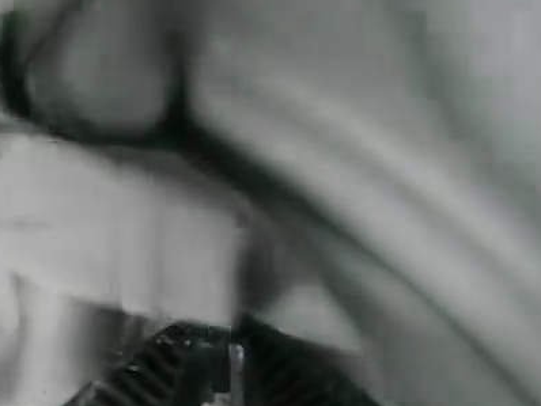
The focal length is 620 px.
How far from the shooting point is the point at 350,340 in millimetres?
121

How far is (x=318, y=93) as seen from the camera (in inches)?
3.90

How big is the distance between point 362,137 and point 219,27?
1.12 inches

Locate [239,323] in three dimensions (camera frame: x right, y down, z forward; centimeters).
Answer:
(-0.6, 2.5, 12.4)

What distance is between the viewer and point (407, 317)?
0.12 meters

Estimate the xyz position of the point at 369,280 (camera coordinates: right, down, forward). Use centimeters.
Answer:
(1.9, 1.5, 11.7)

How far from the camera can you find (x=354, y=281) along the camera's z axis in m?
0.12

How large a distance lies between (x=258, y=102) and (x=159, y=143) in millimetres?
22

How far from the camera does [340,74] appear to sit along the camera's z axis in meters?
0.10

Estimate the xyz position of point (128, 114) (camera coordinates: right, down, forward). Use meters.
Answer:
(-0.025, -0.016, 0.110)

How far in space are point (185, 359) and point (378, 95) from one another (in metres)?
0.06

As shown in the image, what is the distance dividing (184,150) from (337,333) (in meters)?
0.05

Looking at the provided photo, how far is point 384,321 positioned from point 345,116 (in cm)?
4.3

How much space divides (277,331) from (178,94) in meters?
0.05

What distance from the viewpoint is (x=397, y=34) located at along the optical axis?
0.301 feet

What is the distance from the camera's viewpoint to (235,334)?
0.12 m

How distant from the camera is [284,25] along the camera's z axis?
0.312 feet

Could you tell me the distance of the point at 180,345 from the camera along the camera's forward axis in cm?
11.6
